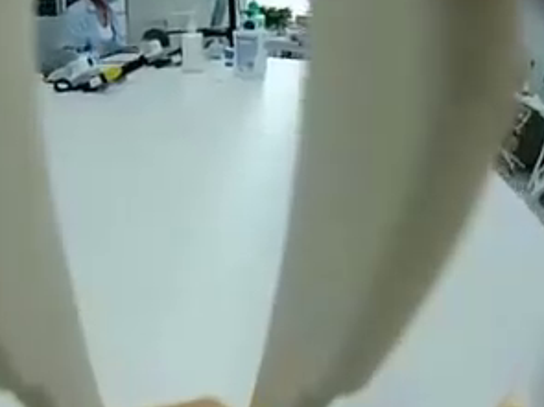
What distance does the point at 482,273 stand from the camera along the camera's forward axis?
33.6 cm

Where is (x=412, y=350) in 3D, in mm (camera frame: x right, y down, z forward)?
(99, 92, 238)

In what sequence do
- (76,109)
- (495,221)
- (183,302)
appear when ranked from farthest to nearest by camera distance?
(76,109), (495,221), (183,302)

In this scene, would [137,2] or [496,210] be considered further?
[137,2]

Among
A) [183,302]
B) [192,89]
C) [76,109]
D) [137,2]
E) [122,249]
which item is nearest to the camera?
[183,302]

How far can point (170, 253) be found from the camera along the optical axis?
0.298 metres

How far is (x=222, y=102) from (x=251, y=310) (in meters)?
0.586

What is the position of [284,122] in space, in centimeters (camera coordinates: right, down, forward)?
(2.6, -14.1, 67.0)

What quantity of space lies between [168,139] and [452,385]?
46.9cm

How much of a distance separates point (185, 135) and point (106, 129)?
133 mm

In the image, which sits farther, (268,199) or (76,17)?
(76,17)

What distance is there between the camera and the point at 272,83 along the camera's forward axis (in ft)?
3.283

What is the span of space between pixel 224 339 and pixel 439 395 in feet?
0.472

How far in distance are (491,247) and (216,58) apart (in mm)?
1212

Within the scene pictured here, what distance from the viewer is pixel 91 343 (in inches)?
8.08

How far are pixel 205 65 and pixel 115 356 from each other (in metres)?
1.047

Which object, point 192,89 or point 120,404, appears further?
point 192,89

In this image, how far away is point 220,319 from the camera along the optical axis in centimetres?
24.1

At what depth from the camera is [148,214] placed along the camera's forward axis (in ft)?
1.137

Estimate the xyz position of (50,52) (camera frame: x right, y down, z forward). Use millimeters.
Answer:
(-1110, -881, 1753)

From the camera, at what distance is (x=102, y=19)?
1.771 m

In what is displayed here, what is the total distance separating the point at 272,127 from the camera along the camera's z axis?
0.629 metres

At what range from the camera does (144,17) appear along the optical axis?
3910 mm
